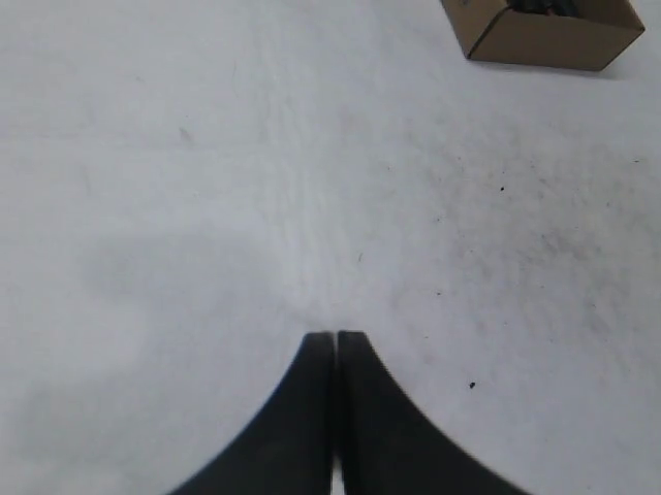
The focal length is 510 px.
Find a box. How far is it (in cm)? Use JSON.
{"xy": [494, 33], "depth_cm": 38.8}
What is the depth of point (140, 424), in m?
0.22
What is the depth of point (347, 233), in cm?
29.5
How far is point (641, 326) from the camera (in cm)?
33.6
